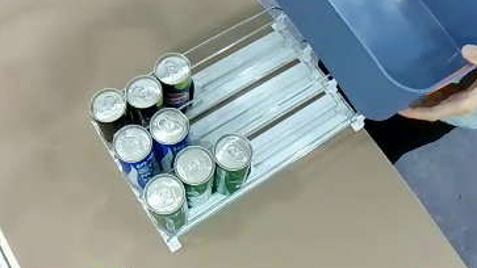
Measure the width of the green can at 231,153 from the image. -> The physical width of the green can at 231,153 comes out to 4 cm.
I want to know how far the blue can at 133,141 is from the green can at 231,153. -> The blue can at 133,141 and the green can at 231,153 sit about 13 cm from each other.
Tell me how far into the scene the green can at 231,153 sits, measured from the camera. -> From where the picture was taken, the green can at 231,153 is about 60 cm away.
